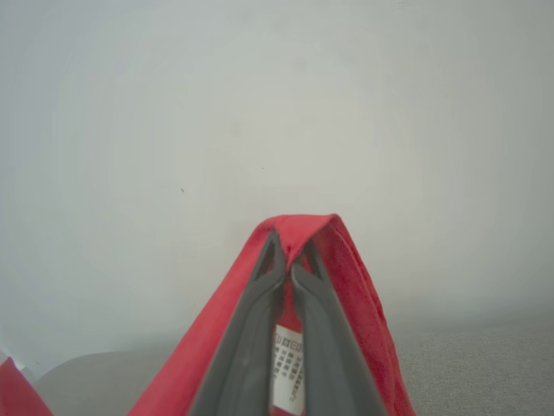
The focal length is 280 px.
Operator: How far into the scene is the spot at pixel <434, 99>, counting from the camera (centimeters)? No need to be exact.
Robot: around 37 centimeters
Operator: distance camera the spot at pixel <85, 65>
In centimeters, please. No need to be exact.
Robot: around 54 centimeters
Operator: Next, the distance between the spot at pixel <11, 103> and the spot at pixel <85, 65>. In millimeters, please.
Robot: around 239 millimeters
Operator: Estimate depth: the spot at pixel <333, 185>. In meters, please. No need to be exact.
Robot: around 0.44 meters
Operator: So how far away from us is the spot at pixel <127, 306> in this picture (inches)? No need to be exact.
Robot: around 27 inches
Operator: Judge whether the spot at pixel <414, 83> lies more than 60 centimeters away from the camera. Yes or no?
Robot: no
